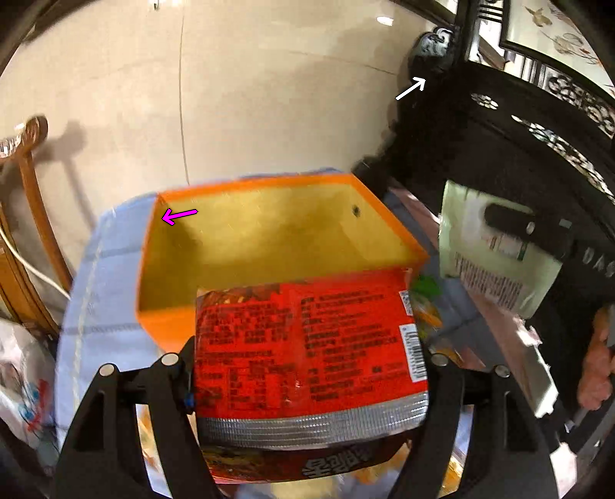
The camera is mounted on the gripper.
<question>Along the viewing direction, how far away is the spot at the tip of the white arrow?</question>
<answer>34.0 cm</answer>
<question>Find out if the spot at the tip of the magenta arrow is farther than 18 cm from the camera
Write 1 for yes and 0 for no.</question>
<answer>1</answer>
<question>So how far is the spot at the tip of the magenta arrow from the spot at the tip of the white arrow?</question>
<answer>54.0 cm</answer>
